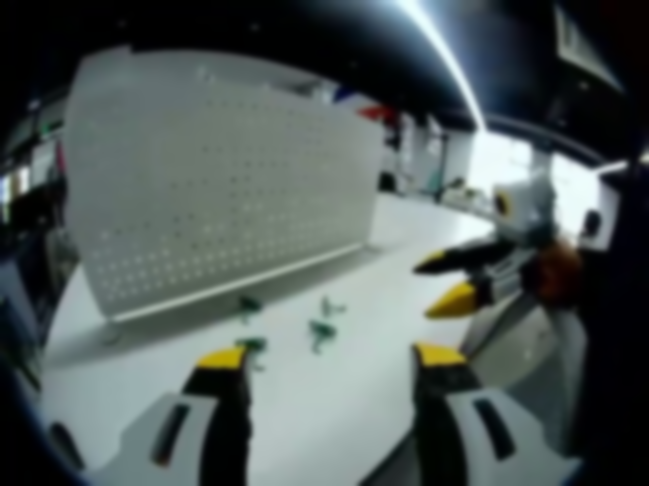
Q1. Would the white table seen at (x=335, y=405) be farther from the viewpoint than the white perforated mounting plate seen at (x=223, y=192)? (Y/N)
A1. N

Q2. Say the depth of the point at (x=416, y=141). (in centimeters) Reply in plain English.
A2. In this image, the depth of the point at (x=416, y=141) is roughly 438.9cm.

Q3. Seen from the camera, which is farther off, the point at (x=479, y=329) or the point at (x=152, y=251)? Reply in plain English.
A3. Of the point at (x=479, y=329) and the point at (x=152, y=251), the more distant from the viewpoint is the point at (x=479, y=329).

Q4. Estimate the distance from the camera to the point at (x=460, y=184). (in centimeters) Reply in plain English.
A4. The camera is separated from the point at (x=460, y=184) by 408.9cm.

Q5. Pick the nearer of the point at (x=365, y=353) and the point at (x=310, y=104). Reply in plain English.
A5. Between the point at (x=310, y=104) and the point at (x=365, y=353), the nearer to the camera turns out to be the point at (x=365, y=353).

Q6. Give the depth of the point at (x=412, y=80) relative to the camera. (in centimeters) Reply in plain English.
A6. The scene depth at the point at (x=412, y=80) is 273.2cm.

